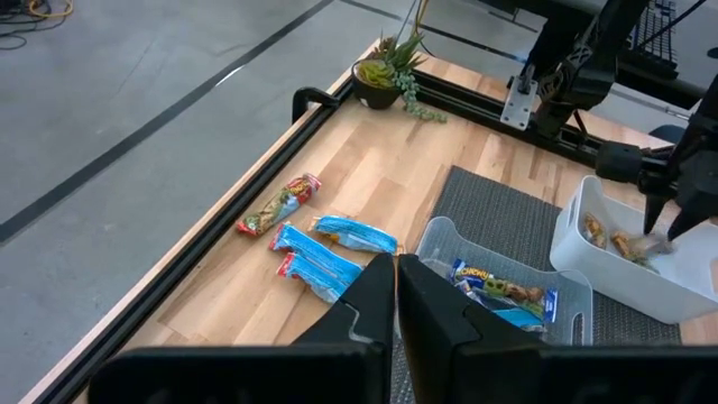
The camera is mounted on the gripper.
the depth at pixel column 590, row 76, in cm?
Depth: 55.6cm.
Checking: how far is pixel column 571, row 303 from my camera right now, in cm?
About 42.0cm from the camera.
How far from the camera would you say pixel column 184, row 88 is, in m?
Its depth is about 1.971m.
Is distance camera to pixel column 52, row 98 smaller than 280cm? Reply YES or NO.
YES
